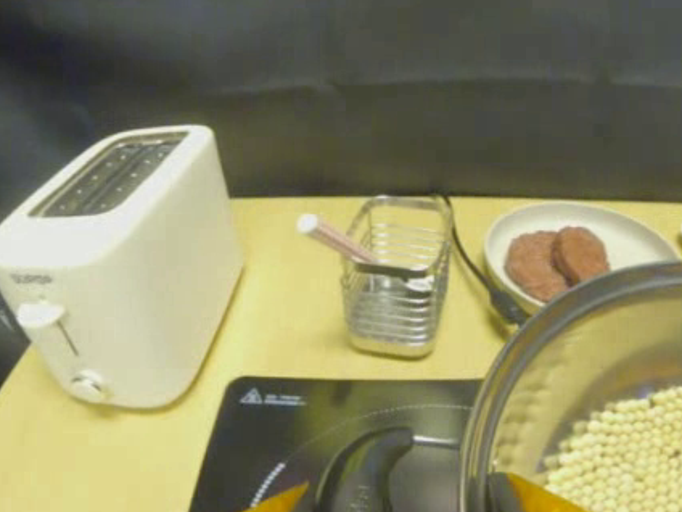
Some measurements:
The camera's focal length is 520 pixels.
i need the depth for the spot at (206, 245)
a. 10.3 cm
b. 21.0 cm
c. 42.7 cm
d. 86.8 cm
c
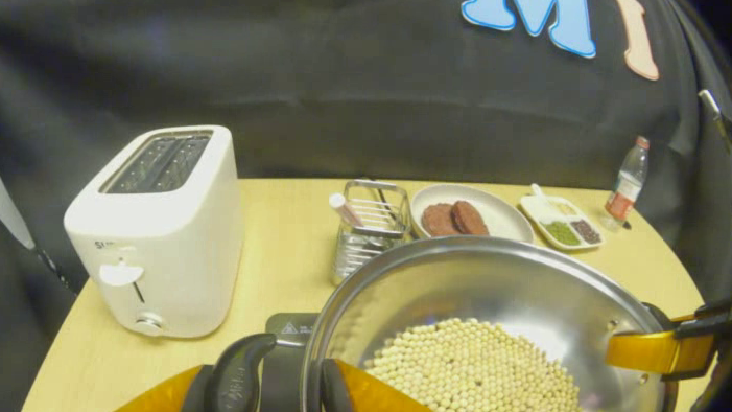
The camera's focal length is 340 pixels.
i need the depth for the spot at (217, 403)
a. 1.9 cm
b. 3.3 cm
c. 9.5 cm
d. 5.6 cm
c
